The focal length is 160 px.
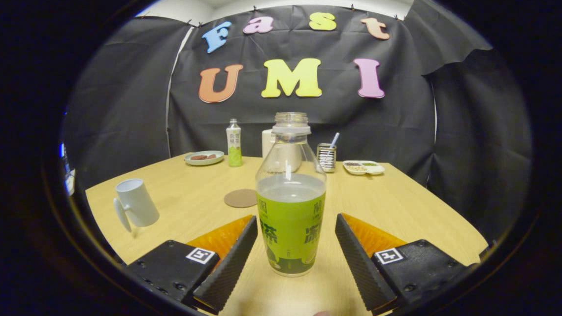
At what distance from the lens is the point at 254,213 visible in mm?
305

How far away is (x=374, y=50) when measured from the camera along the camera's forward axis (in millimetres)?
578

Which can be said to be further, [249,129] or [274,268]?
[249,129]

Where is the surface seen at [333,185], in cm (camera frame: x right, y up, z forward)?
(15.8, -9.7, 46.1)

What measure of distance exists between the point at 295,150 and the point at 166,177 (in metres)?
0.56

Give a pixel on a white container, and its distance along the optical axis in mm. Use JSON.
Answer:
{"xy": [267, 143], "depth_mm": 551}

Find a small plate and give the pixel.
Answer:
[203, 157]

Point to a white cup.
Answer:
(137,203)

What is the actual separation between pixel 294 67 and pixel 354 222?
88.4cm

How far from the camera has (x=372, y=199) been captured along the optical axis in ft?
1.12

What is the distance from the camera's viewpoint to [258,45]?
0.73 metres

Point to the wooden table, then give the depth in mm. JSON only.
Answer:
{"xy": [422, 209], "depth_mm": 240}

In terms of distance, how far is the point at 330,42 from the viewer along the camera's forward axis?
0.64 m

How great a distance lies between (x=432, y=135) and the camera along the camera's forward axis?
1.911ft

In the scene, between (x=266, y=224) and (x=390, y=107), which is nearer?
(x=266, y=224)

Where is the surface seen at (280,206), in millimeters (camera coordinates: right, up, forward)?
(-1, -38, 105)

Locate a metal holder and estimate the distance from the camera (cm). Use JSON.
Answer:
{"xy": [326, 156], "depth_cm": 59.0}

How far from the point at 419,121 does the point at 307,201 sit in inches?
36.72

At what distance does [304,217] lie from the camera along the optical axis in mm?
106

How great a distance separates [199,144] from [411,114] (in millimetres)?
1297

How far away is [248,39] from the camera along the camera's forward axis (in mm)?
734

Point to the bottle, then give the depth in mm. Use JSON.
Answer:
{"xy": [291, 205], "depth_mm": 103}

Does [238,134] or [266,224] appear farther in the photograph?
[238,134]
